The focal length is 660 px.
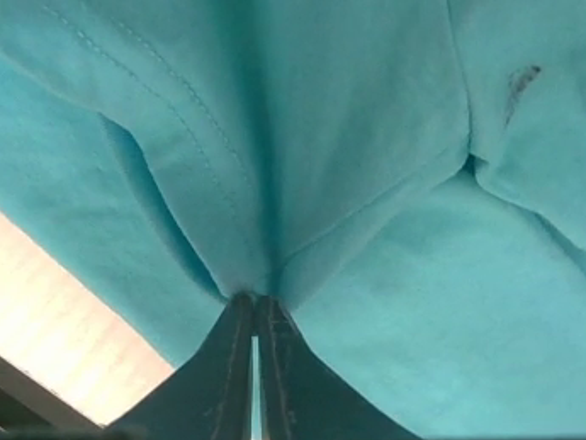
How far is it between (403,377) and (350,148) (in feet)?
0.234

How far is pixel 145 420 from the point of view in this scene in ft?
0.262

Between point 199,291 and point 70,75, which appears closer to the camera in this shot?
point 70,75

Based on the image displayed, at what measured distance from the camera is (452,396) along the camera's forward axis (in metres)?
0.189

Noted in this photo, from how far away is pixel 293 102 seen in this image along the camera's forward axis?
15.0cm

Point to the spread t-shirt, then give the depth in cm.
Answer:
(428, 24), 14.9 cm

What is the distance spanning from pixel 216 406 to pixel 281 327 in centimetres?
3.8

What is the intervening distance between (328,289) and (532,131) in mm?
63

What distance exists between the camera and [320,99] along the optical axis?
0.493 ft

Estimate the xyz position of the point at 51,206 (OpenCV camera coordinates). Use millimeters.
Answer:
(-62, -4, 166)

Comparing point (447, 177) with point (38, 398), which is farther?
point (38, 398)

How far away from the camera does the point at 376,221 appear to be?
16.0 centimetres

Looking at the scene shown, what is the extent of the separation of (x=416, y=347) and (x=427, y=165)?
54 mm

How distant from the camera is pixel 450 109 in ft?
0.504

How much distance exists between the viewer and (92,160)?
0.515 ft

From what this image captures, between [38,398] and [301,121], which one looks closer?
[301,121]

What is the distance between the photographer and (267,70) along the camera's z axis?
14.8cm

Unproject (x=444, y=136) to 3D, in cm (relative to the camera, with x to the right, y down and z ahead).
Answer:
(3.5, -1.9, 15.5)
